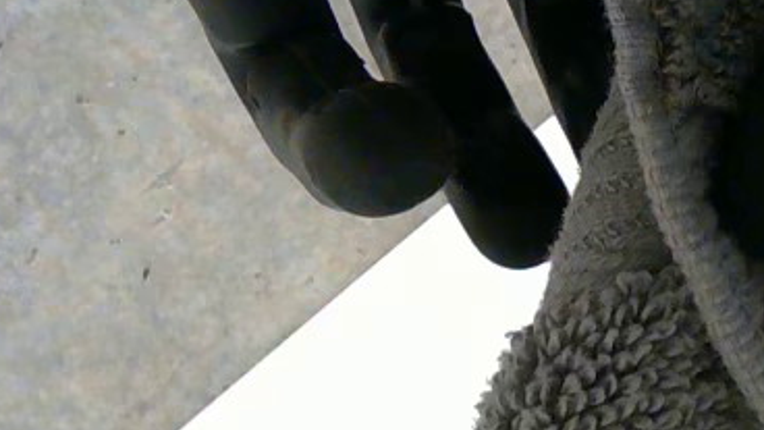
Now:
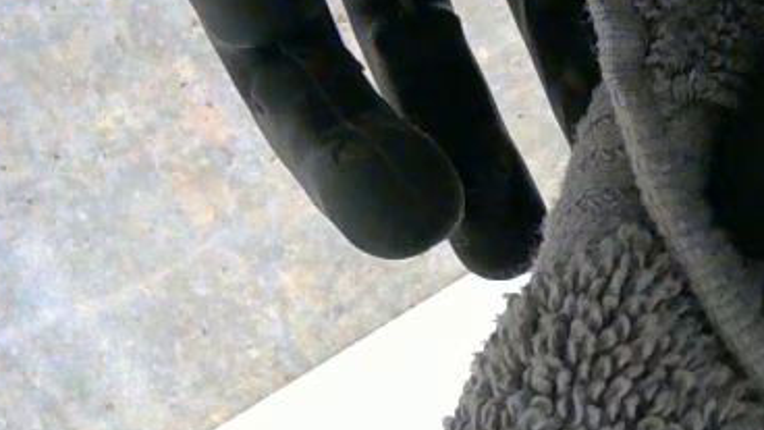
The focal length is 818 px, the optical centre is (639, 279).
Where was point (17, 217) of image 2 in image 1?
out of view
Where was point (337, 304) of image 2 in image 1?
[138, 402]
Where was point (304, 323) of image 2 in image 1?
[103, 429]
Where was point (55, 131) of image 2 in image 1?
out of view
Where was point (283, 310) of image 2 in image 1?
[75, 421]
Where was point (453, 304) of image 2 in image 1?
[266, 378]
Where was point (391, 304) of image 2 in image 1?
[200, 390]
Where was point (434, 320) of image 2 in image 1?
[247, 399]
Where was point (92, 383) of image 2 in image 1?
out of view
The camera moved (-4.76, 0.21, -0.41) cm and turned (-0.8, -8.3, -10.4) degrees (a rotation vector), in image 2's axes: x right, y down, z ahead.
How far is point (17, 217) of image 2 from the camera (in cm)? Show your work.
In image 1: out of view, so can't triangulate
Estimated depth ≈ 54.8 cm
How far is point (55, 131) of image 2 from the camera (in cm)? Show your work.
In image 1: out of view, so can't triangulate
Estimated depth ≈ 54.4 cm
